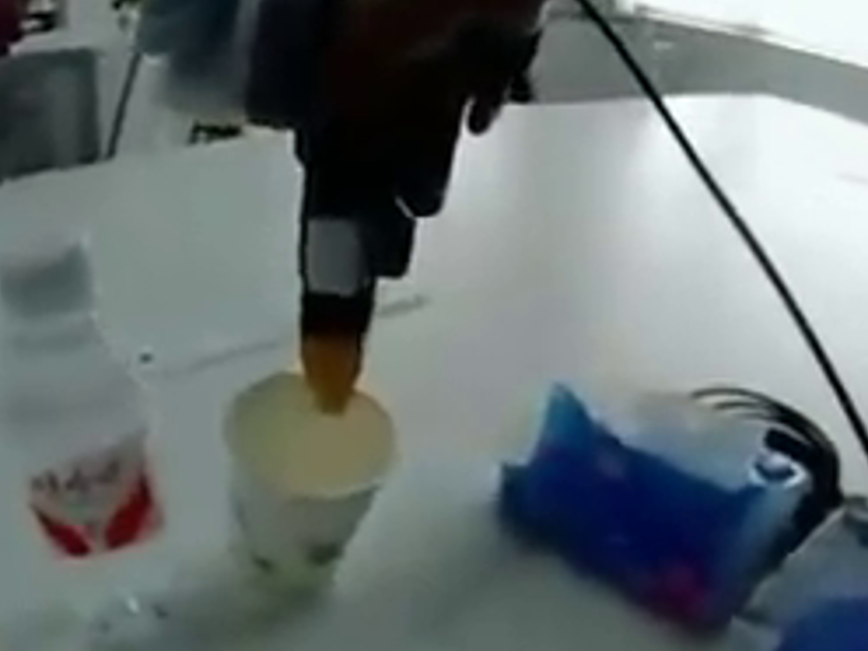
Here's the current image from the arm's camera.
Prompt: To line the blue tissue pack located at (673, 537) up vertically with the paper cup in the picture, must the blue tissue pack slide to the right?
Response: No

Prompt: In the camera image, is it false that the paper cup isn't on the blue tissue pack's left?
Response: Yes

